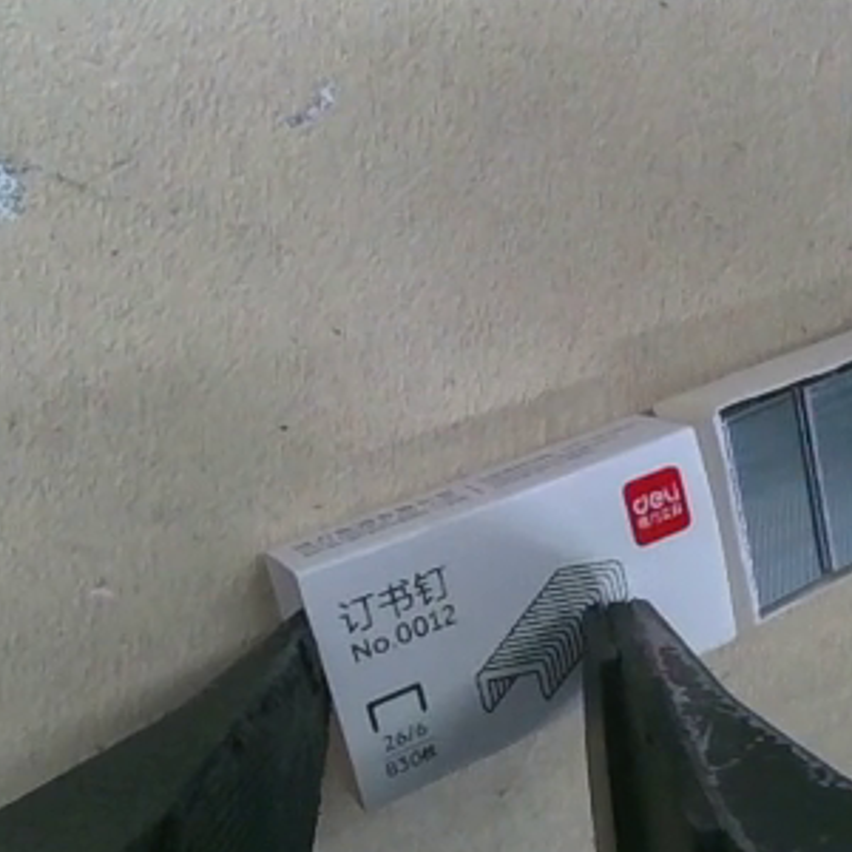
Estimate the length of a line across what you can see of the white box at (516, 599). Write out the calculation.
Physical size ≈ 3.0 cm
Edge pixels: (470, 477), (557, 708)
Size in pixels = √((557 − 470)² + (708 − 477)²) = 247 px
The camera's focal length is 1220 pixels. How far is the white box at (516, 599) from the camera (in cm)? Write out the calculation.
Distance = focal length × physical size ÷ size in pixels = 1220 × 3.0 ÷ 247 = 14.8 cm
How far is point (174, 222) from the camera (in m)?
0.137
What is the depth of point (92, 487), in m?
0.137
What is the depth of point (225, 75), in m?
0.138
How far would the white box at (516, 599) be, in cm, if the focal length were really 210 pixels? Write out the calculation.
Distance = focal length × physical size ÷ size in pixels = 210 × 3.0 ÷ 247 = 2.6 cm
